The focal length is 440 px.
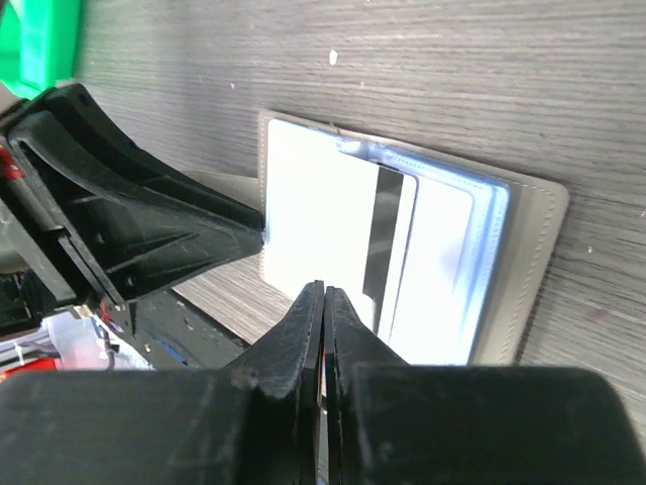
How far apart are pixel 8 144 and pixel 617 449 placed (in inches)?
8.85

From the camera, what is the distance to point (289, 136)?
222 millimetres

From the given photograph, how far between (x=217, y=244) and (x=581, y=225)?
175 mm

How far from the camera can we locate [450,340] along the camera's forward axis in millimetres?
178

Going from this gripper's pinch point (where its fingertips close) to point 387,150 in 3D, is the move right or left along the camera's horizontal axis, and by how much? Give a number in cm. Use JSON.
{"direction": "right", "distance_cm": 2.8}

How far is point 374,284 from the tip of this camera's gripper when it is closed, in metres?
0.056

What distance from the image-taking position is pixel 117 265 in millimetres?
226

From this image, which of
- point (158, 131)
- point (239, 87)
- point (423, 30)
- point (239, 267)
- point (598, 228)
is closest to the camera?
point (598, 228)

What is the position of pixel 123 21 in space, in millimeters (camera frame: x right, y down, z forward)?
(-150, -166, 329)

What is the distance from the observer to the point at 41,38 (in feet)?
1.183

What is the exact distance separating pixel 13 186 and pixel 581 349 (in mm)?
242

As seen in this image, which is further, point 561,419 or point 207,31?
point 207,31

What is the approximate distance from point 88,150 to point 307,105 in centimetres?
11.0

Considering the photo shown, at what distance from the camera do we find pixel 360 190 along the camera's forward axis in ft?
0.640

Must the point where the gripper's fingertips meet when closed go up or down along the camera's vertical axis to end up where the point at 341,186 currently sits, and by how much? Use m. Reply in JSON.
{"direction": "up", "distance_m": 0.043}

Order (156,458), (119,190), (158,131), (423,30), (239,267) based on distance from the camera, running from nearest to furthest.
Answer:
1. (156,458)
2. (423,30)
3. (119,190)
4. (239,267)
5. (158,131)

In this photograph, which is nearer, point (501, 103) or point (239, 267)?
point (501, 103)

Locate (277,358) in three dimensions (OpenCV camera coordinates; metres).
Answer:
(-0.009, 0.022, 0.083)

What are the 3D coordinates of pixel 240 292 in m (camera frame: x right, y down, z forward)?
(-0.057, 0.035, 0.304)

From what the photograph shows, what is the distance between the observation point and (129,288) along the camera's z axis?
9.38 inches

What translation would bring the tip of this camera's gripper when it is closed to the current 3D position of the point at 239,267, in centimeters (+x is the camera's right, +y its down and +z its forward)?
(-5.6, -0.1, 14.8)

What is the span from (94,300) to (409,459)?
237 millimetres

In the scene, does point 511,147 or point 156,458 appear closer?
point 156,458

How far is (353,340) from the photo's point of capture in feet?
0.307

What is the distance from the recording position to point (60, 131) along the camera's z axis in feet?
0.642

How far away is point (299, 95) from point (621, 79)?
0.139 meters

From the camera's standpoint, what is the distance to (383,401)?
0.106ft
